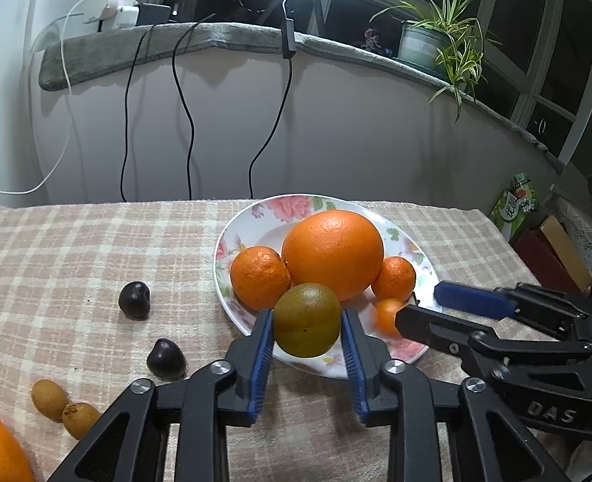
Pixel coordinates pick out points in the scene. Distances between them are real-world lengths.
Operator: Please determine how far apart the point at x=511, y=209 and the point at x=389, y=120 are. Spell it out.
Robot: Fifty-two centimetres.
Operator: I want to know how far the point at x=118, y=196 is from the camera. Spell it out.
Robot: Forty-two centimetres.
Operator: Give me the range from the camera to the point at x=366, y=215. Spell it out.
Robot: Twenty-six centimetres.
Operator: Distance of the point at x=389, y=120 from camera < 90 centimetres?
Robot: Yes.
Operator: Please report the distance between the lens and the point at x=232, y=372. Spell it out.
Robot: Eight centimetres.
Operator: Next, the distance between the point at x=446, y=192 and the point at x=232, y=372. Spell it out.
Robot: Sixty-nine centimetres.
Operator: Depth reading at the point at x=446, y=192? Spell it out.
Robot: Sixty-one centimetres.
